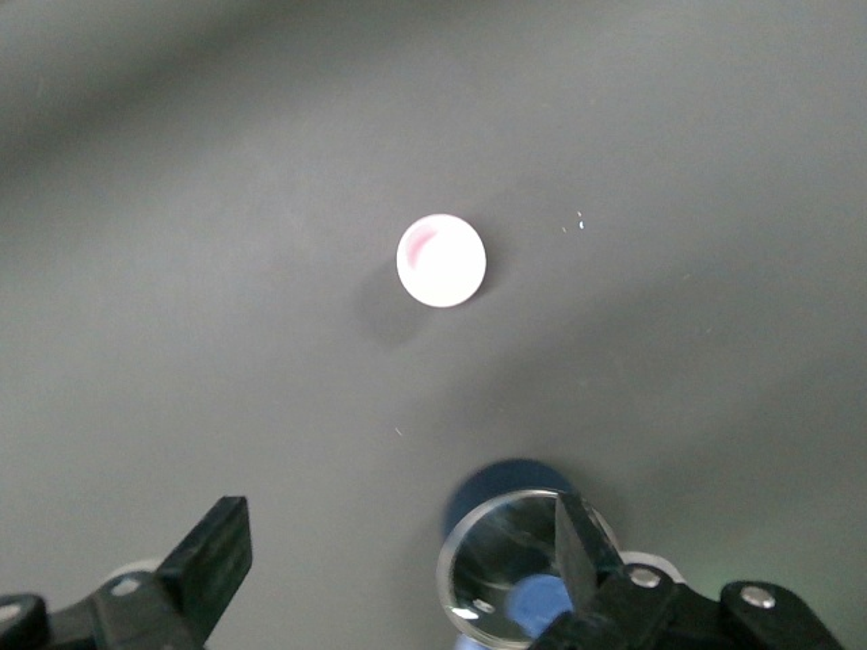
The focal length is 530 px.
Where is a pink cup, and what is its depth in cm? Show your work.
Location: (440, 260)
Endpoints: (441, 214), (441, 308)
Size in the image = 308 - 214 = 94 px
Actual size ≈ 7.9 cm
Depth = focal length · actual size / size in the image = 530 · 7.9 / 94 = 44.5 cm
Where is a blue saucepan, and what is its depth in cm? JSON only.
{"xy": [522, 569], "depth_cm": 49.5}
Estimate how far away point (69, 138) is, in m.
0.490
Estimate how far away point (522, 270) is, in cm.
53.9
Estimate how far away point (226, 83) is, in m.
0.492
